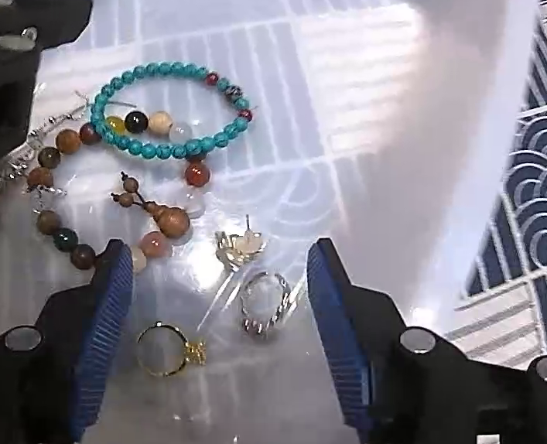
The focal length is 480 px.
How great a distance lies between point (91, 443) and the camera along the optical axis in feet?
0.516

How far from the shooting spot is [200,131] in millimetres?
196

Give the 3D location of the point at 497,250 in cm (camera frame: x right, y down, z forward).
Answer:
(9.6, 1.6, 18.9)

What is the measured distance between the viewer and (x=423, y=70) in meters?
0.210

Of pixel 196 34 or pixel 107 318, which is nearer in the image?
pixel 107 318

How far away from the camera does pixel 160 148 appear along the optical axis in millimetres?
181

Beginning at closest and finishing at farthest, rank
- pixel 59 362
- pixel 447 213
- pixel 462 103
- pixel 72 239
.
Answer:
pixel 59 362 < pixel 447 213 < pixel 462 103 < pixel 72 239

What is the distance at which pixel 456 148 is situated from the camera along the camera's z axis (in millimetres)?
134

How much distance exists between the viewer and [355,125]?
0.663 ft

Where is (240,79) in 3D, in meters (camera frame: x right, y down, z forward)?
(-0.014, -0.063, 0.205)

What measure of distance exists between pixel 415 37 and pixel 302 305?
0.462 feet

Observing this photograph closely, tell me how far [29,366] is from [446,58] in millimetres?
189

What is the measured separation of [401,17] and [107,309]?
0.202 meters

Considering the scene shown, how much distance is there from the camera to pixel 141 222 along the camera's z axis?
0.182 m

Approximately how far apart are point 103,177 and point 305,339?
0.103m

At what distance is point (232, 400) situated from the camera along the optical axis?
0.548 feet

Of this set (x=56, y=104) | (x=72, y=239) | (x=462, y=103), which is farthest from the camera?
(x=56, y=104)

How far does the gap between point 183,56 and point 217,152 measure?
0.052 metres

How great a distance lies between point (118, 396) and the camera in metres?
0.164

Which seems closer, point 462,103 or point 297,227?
point 462,103

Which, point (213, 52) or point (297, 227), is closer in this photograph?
point (297, 227)

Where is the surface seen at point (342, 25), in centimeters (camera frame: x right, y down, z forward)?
(3.5, -9.4, 21.7)

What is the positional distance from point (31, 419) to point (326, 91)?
17.8 centimetres
